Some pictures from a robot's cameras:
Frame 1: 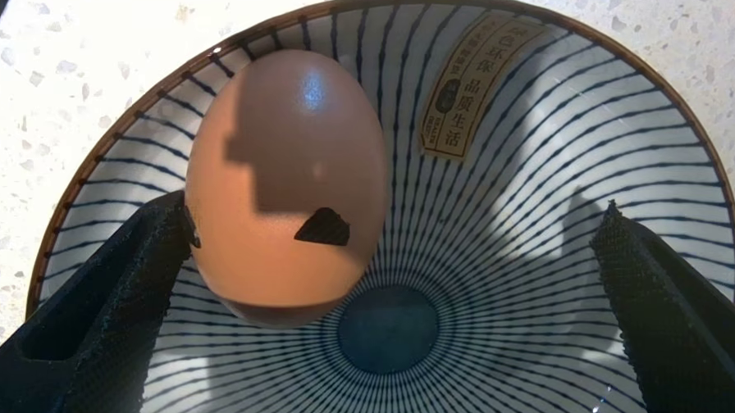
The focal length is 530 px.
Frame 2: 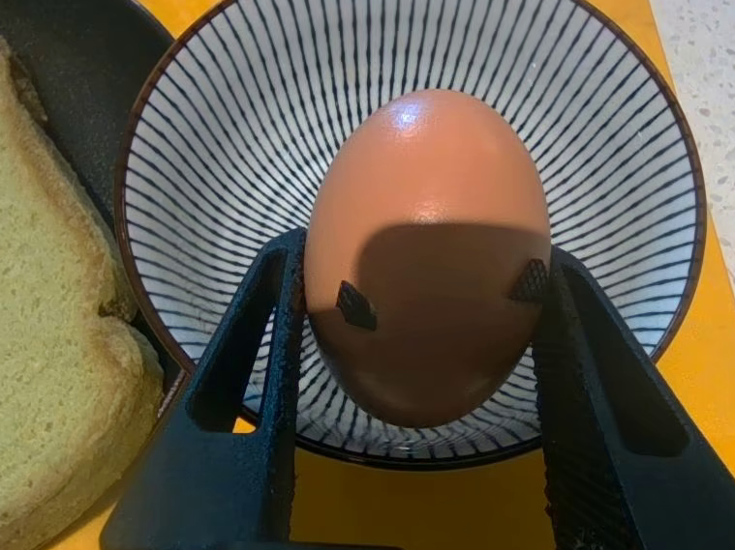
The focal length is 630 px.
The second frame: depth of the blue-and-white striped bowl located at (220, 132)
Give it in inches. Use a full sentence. The distance between the camera and the blue-and-white striped bowl located at (220, 132) comes out to 5.9 inches.
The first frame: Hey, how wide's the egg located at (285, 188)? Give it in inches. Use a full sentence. The width of the egg located at (285, 188) is 1.6 inches.
